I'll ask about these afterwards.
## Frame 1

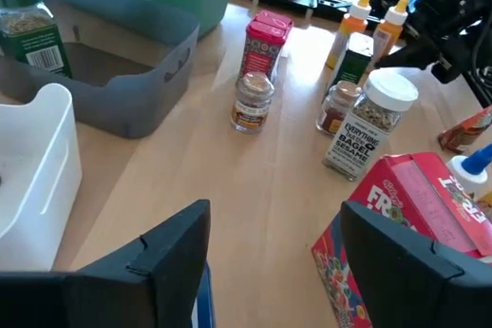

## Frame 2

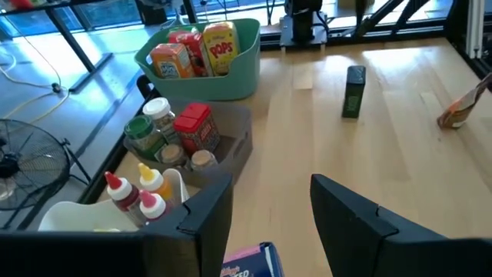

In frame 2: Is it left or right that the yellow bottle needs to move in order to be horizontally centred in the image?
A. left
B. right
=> B
